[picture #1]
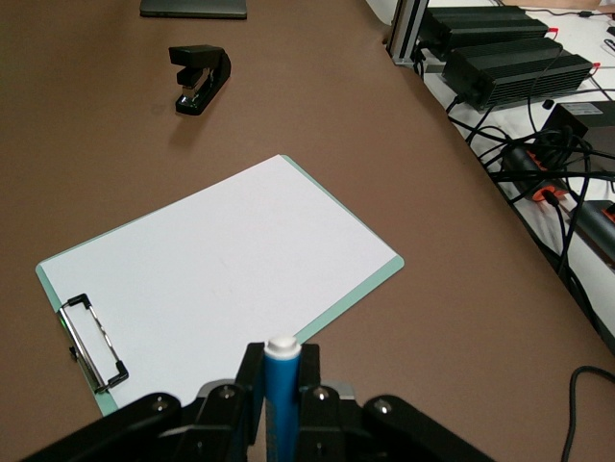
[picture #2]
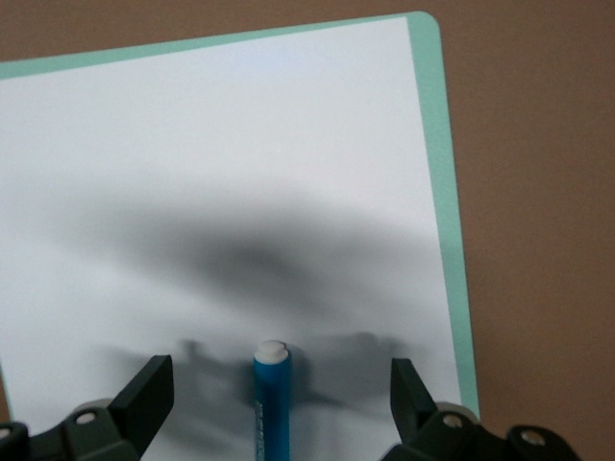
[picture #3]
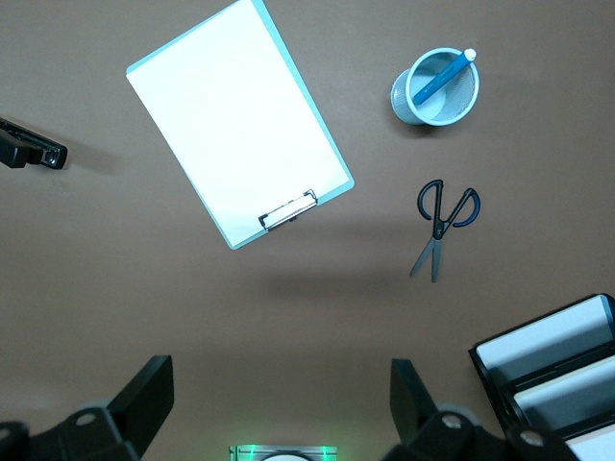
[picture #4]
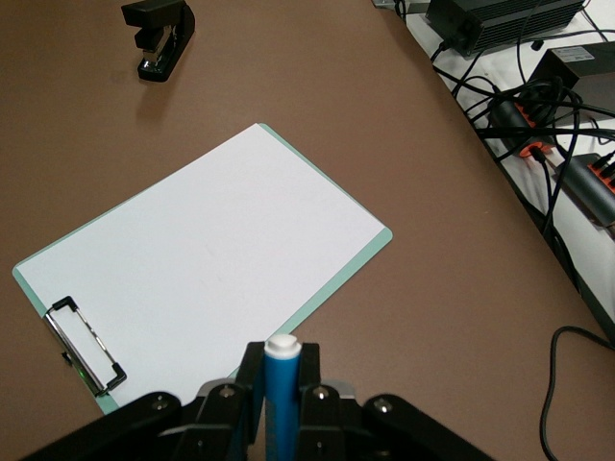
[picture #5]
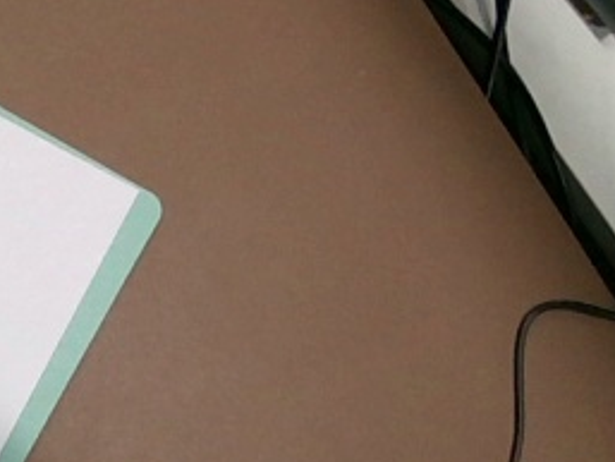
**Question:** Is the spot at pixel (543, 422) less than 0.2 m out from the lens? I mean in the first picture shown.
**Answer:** No

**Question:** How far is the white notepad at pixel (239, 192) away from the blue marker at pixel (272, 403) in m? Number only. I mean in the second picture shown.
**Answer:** 0.096

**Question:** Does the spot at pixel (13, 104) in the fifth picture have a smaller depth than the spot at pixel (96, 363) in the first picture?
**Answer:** No

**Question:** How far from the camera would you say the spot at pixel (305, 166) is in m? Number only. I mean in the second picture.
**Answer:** 0.170

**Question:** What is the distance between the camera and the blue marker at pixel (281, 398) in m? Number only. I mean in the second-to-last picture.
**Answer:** 0.147

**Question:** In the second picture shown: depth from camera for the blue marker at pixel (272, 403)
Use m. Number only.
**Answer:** 0.166

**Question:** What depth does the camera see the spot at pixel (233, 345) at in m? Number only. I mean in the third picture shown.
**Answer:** 0.631

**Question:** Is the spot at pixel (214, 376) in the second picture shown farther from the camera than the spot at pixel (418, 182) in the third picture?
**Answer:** No

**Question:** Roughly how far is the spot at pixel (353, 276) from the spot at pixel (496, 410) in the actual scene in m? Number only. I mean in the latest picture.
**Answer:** 0.094

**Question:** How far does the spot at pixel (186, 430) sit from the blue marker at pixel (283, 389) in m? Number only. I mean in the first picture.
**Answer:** 0.053

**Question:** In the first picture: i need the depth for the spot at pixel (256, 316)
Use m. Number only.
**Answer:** 0.350

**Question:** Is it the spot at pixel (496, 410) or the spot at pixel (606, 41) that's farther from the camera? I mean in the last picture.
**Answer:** spot at pixel (606, 41)

